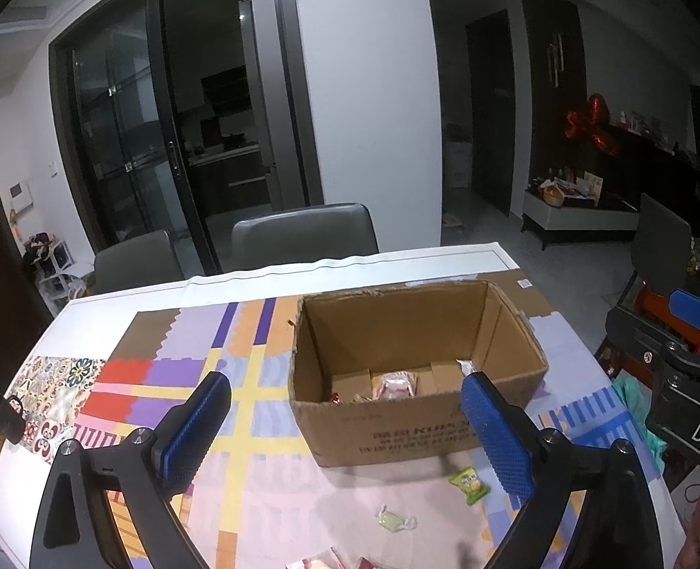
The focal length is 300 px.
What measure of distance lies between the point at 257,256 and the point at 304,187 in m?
0.805

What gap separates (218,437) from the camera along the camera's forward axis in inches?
13.47

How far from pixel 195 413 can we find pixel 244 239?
27.62 inches

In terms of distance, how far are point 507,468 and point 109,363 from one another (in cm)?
70.5

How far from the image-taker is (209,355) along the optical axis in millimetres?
478

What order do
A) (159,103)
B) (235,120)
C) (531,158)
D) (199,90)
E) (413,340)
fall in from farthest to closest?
(235,120) > (199,90) > (531,158) > (159,103) > (413,340)

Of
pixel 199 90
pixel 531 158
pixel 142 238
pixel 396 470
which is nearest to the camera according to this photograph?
pixel 396 470

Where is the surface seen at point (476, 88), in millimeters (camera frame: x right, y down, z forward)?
(1428, -2213, 2563)

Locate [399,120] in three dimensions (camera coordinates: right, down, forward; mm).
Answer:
(226, -745, 1183)

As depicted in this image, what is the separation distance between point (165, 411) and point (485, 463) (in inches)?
18.49

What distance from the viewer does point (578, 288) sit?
5.227 ft

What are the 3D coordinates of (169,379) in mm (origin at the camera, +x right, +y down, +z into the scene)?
(-317, 166, 432)

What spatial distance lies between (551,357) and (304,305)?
39.4 centimetres

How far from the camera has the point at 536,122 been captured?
5.836ft

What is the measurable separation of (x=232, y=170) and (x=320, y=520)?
11.357 feet

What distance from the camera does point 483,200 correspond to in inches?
118.46

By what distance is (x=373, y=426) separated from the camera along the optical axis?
0.777ft

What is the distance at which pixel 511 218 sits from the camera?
2535mm

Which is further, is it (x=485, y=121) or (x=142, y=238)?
(x=485, y=121)

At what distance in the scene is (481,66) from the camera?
7.568 ft

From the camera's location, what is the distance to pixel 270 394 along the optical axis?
0.403 meters

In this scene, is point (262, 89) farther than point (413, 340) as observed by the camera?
Yes
